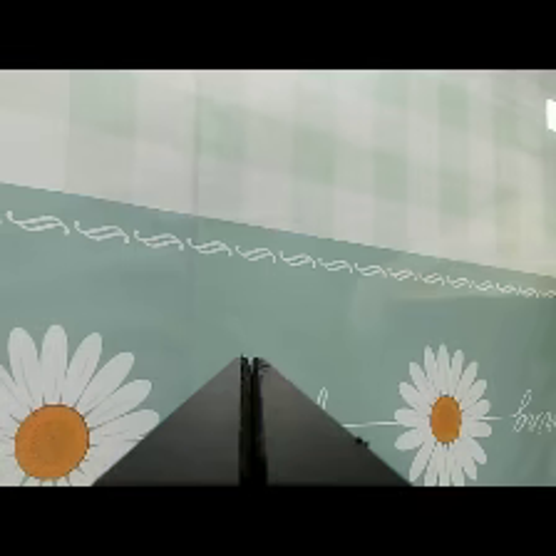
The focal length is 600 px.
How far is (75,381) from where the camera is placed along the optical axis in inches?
12.41

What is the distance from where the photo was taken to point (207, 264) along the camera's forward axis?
36.8cm

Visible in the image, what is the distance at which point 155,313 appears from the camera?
0.345 meters

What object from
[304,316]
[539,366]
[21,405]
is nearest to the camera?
[21,405]

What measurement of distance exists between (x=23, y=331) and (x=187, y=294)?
0.318 feet

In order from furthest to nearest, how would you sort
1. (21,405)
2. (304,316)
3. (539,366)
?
1. (539,366)
2. (304,316)
3. (21,405)

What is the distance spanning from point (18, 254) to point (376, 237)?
0.855 ft

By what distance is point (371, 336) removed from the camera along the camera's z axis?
44.2cm

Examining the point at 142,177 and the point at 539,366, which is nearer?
the point at 142,177

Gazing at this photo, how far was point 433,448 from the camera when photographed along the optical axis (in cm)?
47.0

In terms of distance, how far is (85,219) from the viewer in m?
0.327

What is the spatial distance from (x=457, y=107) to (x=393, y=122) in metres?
0.087

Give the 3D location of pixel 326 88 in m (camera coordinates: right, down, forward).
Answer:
(0.049, -0.146, 0.436)

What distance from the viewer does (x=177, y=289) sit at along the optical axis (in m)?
0.355

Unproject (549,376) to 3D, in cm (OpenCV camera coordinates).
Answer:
(28.0, 8.5, 57.4)

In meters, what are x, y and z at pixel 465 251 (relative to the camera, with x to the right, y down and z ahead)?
(0.178, -0.031, 0.515)

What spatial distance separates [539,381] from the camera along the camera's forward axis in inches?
22.15

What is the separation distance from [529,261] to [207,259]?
354 mm

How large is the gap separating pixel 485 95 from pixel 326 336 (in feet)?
0.967

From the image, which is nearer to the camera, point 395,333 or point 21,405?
point 21,405

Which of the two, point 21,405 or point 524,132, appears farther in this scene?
point 524,132

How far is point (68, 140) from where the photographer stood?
325mm

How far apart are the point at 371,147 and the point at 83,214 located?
235 mm
